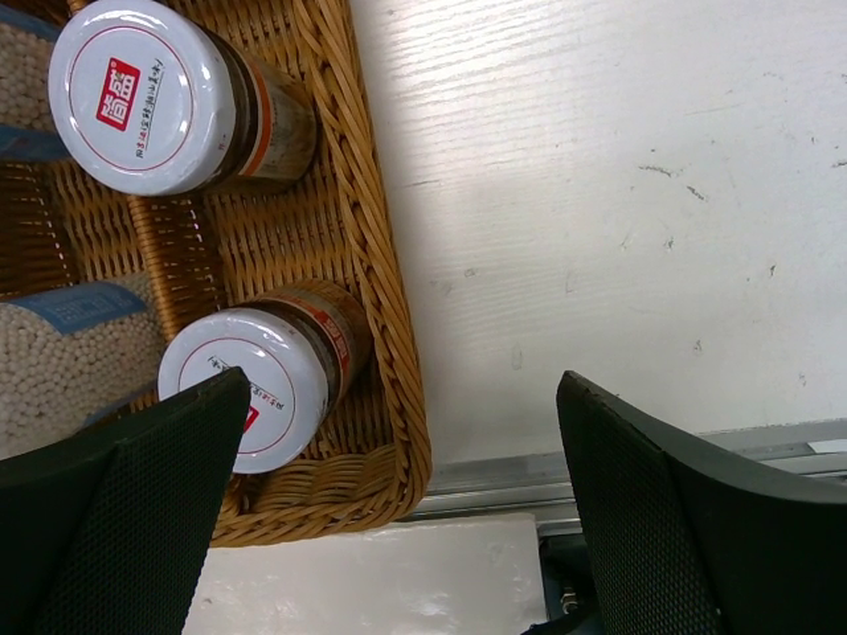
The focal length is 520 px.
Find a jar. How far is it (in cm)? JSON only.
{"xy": [163, 111], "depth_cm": 16.6}
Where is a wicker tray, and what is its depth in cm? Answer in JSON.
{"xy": [213, 250], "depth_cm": 27.3}
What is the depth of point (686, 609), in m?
0.08
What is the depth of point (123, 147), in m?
0.17
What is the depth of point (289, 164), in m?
0.23
